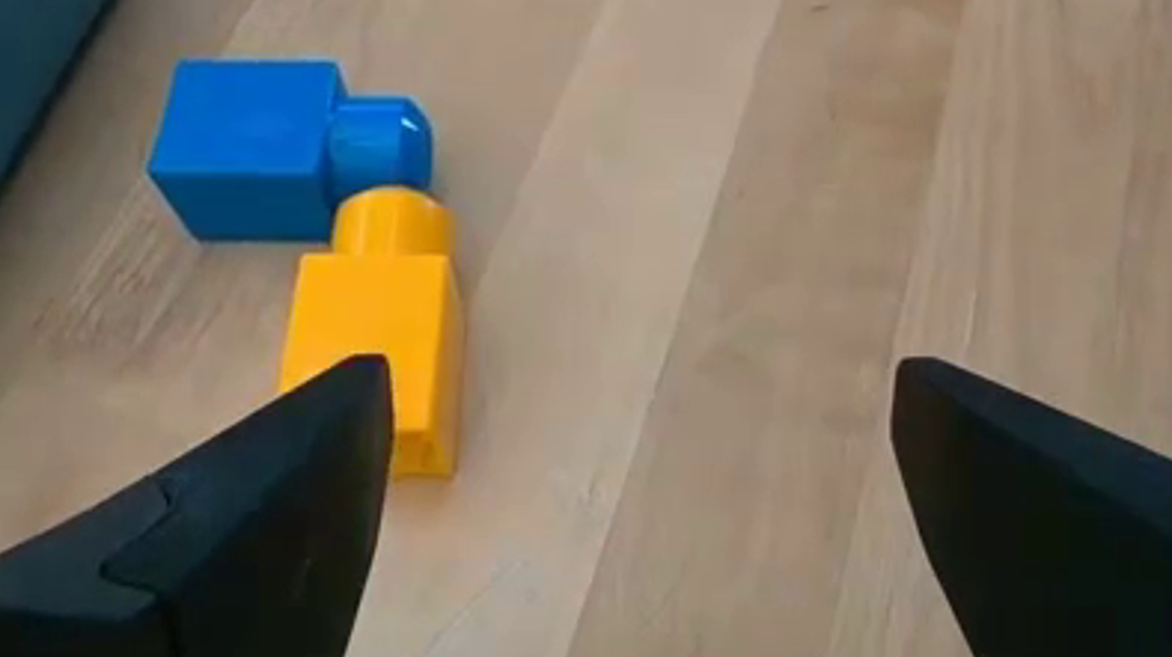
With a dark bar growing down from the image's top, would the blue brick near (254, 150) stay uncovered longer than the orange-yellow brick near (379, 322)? no
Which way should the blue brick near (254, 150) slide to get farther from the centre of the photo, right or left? left
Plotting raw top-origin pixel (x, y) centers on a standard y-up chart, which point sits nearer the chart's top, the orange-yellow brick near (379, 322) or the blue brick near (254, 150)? the orange-yellow brick
